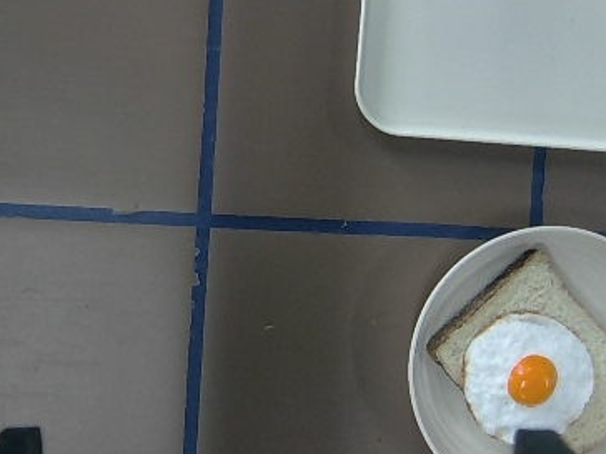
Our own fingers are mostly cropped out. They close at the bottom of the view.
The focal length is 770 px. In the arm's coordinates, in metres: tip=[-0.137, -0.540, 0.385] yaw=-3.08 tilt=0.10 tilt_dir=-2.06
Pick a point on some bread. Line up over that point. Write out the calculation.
Bread: at (528, 285)
Going straight down, the gripper lands at: (203, 239)
Error right in the image: about 0.227 m
Error up in the image: about -0.033 m
Image right, in the arm's axes = (cos(yaw), sin(yaw)) = (cos(-3.08), sin(-3.08)) = (-0.998, -0.062)
Image up, in the arm's axes = (-sin(yaw), cos(yaw)) = (0.062, -0.998)
Move = error right * image right + error up * image up = 0.227 * (-0.998, -0.062) + (-0.033) * (0.062, -0.998) = (-0.229, 0.019) m
New position = tip + move = (-0.137, -0.540) + (-0.229, 0.019) = (-0.366, -0.521) m
Distance to move = sqrt((-0.229)^2 + 0.019^2) = 0.230 m
Lined up to begin with (within 0.02 m)? 0.230 >= 0.02, so no
